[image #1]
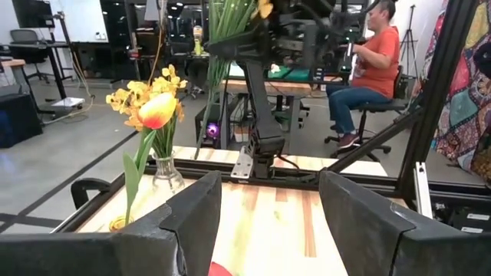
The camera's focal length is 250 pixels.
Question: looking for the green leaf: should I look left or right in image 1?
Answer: Left.

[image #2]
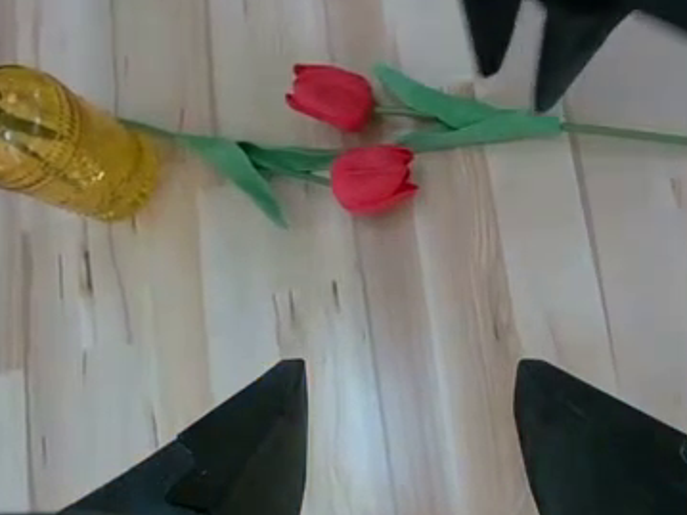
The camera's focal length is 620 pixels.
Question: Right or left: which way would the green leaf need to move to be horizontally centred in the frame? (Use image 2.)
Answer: Left.

